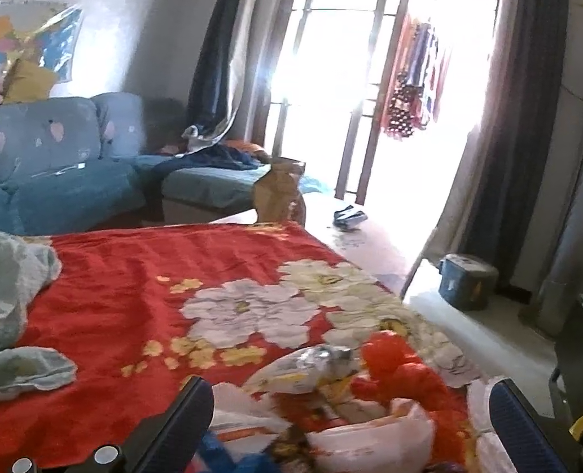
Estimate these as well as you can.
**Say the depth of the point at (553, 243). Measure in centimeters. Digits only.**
159.3

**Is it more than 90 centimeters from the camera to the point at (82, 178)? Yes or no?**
Yes.

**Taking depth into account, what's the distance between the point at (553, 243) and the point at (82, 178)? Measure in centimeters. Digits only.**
276.5

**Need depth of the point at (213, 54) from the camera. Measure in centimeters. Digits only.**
248.9

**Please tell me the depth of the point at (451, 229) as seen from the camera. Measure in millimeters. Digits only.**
1972

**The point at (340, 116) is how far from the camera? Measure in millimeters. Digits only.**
2566

